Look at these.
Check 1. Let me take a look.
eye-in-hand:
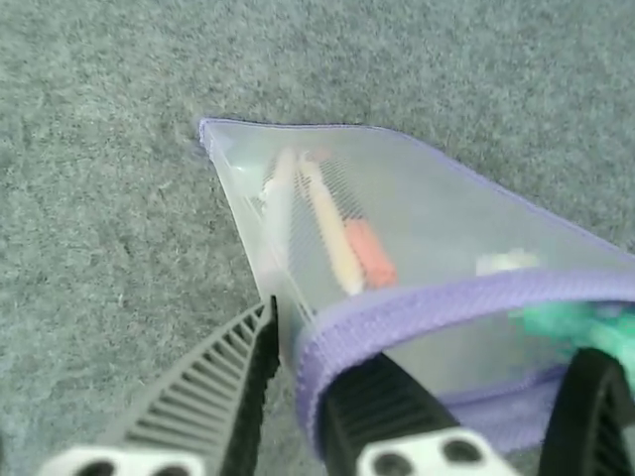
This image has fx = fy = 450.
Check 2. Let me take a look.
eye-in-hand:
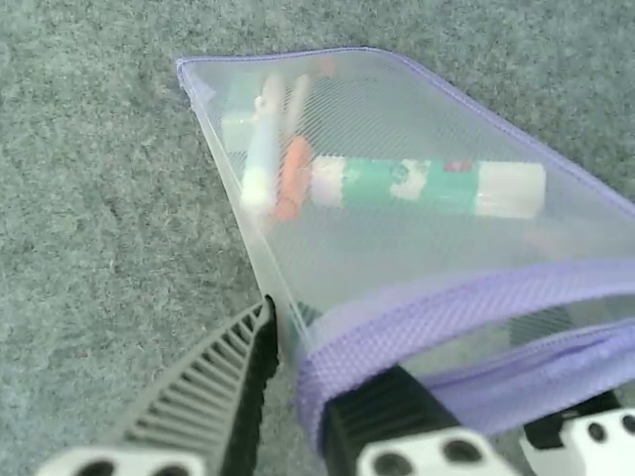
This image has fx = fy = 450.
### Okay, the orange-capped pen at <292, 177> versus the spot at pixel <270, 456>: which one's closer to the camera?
orange-capped pen at <292, 177>

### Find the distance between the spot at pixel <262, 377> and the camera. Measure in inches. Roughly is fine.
4

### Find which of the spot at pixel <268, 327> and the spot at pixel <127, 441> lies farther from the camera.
spot at pixel <268, 327>

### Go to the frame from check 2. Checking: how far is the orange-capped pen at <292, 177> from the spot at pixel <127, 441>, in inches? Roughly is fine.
5

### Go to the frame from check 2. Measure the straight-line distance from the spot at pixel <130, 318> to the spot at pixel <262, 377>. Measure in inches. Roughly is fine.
6

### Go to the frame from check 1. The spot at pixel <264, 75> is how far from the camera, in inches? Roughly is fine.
11

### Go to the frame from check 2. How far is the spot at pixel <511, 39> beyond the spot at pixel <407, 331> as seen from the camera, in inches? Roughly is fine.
8

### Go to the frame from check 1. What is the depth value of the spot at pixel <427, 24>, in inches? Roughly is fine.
12

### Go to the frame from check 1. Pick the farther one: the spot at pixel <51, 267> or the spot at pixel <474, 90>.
spot at pixel <474, 90>

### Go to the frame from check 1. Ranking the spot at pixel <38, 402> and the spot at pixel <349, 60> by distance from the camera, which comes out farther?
spot at pixel <349, 60>

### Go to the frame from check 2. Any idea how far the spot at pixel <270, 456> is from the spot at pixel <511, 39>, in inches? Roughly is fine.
12

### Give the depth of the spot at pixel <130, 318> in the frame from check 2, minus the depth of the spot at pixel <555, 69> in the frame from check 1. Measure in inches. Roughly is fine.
-4

